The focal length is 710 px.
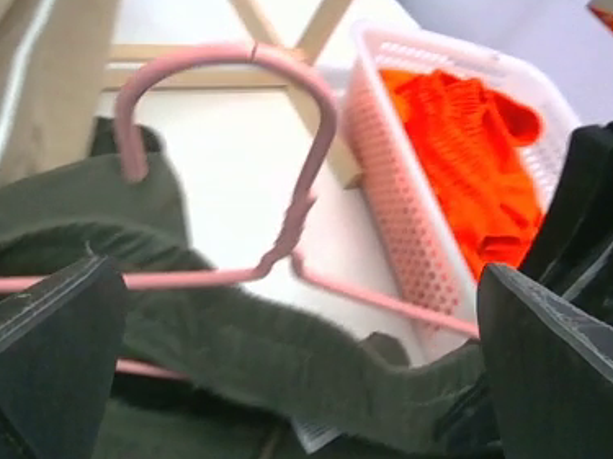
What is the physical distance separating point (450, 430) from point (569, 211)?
0.086m

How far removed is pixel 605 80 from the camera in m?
0.830

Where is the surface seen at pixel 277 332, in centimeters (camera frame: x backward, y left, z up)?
(-25.4, 1.0, -3.6)

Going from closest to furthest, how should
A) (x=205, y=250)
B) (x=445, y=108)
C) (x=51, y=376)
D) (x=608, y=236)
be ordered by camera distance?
1. (x=51, y=376)
2. (x=608, y=236)
3. (x=205, y=250)
4. (x=445, y=108)

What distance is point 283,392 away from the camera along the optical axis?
0.828 ft

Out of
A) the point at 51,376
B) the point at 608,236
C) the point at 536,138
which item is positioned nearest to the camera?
the point at 51,376

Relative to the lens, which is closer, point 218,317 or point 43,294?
point 43,294

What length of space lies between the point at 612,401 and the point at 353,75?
0.588 meters

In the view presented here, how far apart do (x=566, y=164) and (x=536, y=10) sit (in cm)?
70.5

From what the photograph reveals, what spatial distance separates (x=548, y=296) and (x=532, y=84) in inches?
27.06

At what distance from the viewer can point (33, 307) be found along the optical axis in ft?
0.365

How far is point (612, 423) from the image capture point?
0.258 feet

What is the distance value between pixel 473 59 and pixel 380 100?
0.192 meters

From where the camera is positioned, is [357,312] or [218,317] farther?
[357,312]

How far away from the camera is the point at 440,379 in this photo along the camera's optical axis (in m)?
0.238

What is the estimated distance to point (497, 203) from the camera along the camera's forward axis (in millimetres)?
600

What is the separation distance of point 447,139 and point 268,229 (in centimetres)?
16.6

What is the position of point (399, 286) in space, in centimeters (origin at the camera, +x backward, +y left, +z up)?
(-60.5, -7.9, -4.8)

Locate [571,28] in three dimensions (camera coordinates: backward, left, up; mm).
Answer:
(-848, -324, 246)

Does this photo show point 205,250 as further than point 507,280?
Yes

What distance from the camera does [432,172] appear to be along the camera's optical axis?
584 millimetres

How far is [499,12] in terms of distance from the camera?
3.007 ft

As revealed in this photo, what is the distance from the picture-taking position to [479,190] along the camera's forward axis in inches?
22.88
